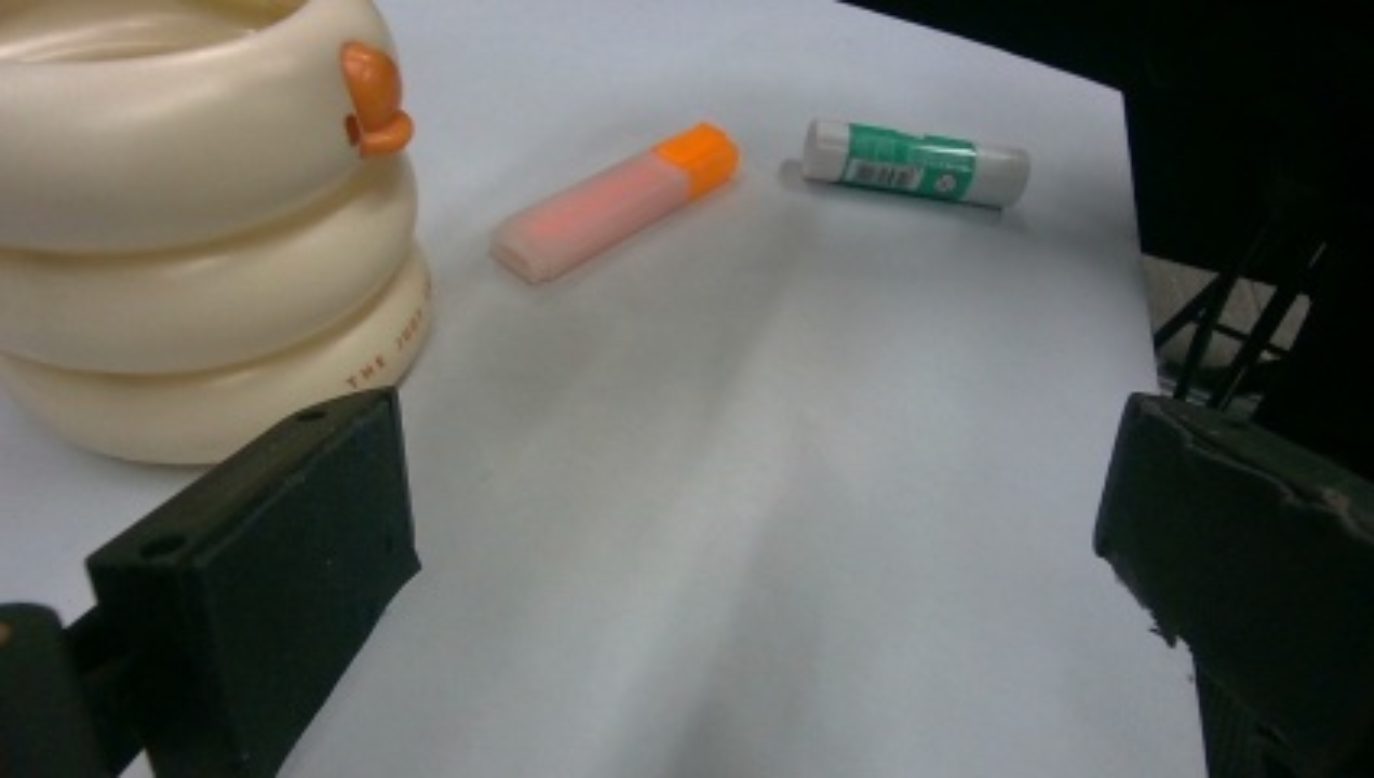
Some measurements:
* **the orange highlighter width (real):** 3cm
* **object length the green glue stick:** 10cm
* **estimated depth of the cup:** 13cm
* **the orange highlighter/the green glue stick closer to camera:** The orange highlighter
